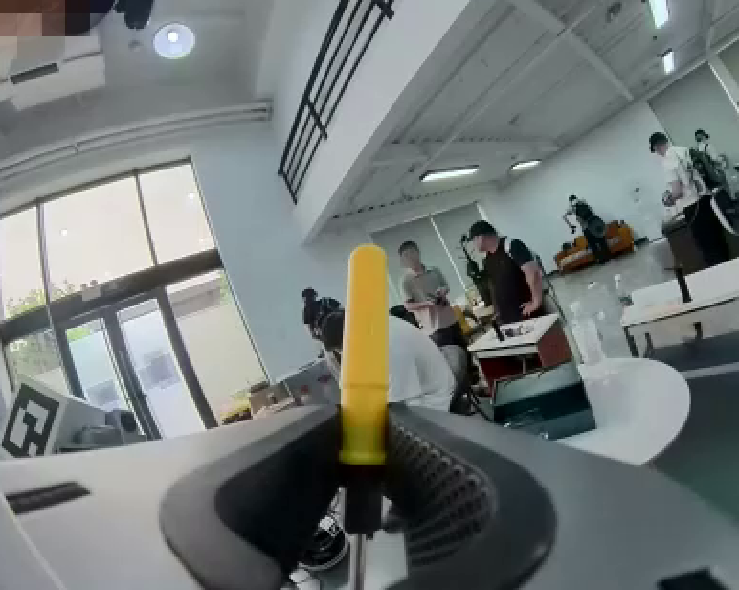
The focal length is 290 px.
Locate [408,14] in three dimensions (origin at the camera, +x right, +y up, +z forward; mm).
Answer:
(275, 1893, 1438)

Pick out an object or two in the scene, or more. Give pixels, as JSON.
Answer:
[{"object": "screwdriver", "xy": [364, 359]}]

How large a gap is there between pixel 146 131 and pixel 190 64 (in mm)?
1241

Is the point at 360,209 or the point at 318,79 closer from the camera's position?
the point at 318,79

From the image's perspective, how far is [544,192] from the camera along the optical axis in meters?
5.207

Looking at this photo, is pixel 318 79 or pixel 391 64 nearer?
pixel 391 64

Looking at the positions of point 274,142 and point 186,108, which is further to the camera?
point 274,142

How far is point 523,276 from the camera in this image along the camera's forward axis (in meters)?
2.175

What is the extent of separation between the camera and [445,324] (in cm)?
268.3

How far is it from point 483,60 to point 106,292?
5.438 metres

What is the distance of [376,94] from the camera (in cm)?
201.1

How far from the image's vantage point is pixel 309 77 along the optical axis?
281.9 centimetres

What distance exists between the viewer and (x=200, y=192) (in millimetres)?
4029

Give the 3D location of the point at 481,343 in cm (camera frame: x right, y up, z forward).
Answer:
(90.3, -40.4, 225.7)

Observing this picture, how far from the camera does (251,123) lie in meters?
4.458

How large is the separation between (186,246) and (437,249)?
4.539 metres

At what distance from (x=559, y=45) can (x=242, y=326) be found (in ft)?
17.417

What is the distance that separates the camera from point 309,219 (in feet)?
12.914
